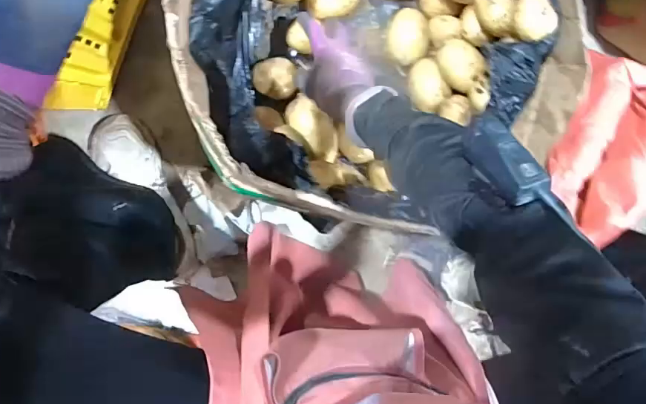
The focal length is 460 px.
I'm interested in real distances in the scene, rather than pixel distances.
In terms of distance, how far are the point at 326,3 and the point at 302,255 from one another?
1.255 feet

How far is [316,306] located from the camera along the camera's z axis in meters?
0.685

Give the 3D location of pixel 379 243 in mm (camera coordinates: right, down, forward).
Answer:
(95, 68, 755)

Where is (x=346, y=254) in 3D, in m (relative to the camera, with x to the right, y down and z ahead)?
(0.037, 0.082, 0.723)

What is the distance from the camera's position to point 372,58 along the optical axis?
0.667 meters

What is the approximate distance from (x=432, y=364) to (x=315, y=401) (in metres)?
0.181

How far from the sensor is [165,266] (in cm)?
57.5

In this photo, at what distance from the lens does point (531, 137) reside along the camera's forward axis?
535 millimetres

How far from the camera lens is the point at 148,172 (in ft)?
1.959

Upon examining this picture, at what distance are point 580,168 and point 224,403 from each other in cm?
42.5

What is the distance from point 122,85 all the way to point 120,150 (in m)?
0.117

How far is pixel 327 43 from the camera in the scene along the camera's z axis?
545 millimetres

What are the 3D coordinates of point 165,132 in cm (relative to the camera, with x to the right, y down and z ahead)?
(-23.7, -11.2, 66.5)

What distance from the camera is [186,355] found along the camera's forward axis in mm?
380

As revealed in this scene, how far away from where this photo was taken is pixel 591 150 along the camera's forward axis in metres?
0.440

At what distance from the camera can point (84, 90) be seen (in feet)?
1.752
